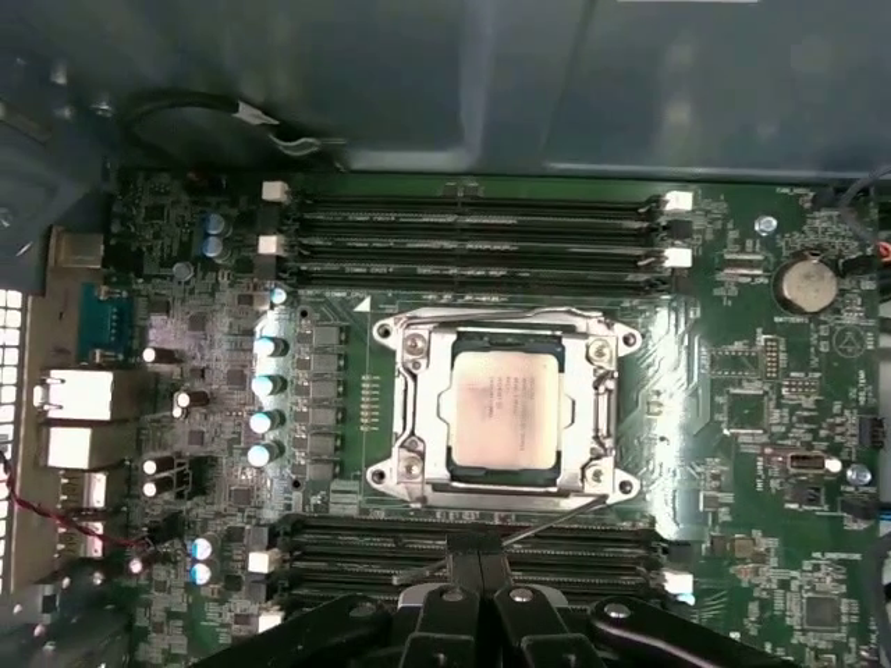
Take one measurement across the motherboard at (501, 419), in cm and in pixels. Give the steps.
Real span ≈ 28.2 cm
Edge pixels: (141, 419), (879, 421)
Span in pixels = √((879 - 141)² + (421 - 419)²) = 738 px
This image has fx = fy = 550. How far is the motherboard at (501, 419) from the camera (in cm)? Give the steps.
Depth = focal length · real span / span in pixels = 550 · 28.2 / 738 = 21.0 cm
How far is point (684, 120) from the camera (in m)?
0.169
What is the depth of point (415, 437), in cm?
20.8
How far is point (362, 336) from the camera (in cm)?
21.5
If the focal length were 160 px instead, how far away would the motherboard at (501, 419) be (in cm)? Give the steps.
Depth = focal length · real span / span in pixels = 160 · 28.2 / 738 = 6.1 cm
